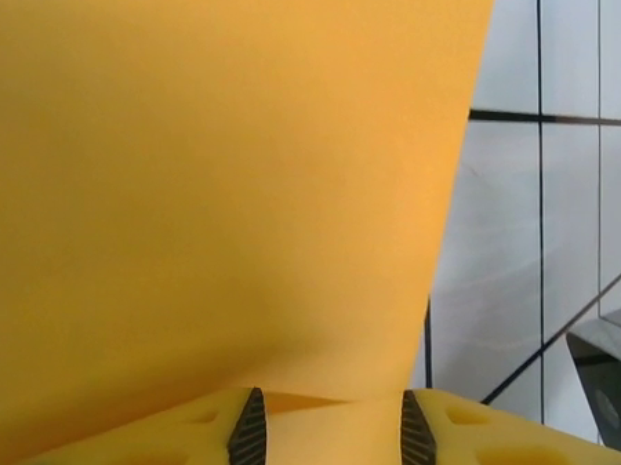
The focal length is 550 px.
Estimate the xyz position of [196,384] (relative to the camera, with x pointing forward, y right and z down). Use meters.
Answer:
(0.095, -0.020, 0.026)

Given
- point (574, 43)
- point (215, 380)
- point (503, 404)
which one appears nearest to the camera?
point (215, 380)

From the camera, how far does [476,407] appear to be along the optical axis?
0.08m

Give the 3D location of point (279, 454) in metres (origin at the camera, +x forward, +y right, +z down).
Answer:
(0.111, -0.006, 0.044)

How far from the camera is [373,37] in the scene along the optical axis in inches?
4.84

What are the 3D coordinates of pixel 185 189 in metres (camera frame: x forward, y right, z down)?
(0.092, -0.021, -0.007)

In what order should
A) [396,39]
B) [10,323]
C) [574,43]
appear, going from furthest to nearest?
[574,43], [396,39], [10,323]

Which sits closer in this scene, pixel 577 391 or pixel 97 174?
pixel 97 174

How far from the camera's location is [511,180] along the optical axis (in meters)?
0.20

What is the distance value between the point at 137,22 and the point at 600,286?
1.018 feet

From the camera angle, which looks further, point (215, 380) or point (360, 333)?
point (360, 333)

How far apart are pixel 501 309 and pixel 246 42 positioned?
145 millimetres

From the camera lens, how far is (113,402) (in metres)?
0.09

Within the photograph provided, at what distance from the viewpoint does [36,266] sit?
2.95 inches

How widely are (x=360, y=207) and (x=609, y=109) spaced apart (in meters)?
0.26

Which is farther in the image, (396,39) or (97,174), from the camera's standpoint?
(396,39)

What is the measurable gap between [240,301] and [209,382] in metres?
0.01

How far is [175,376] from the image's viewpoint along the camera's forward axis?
0.303 feet

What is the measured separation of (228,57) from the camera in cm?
9.5

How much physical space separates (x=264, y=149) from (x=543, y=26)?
175mm

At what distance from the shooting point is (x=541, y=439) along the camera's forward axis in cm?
7.1

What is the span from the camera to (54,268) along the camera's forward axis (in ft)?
0.25

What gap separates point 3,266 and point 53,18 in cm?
3.4
